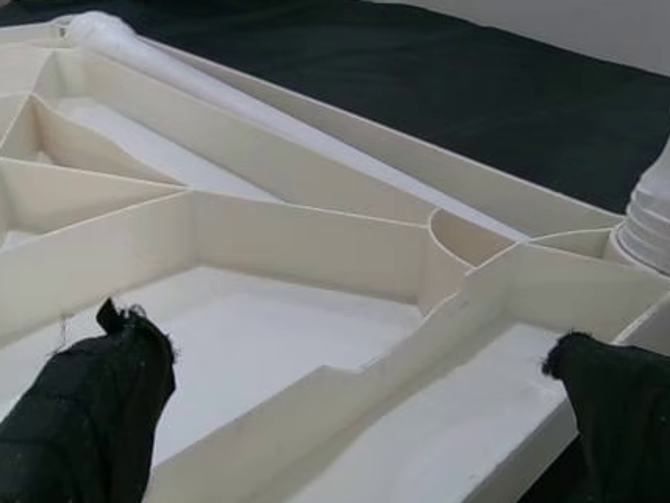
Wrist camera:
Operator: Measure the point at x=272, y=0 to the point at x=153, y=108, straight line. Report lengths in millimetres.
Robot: roughly 473 mm
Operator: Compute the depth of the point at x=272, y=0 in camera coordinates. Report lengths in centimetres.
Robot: Around 81.6 cm.
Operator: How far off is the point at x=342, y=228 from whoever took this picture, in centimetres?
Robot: Somewhere near 25.7 cm.
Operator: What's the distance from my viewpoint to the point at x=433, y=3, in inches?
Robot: Somewhere near 32.3 in.
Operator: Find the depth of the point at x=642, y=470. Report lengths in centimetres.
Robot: Approximately 7.9 cm.
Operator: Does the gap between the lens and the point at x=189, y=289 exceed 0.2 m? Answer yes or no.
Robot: Yes.
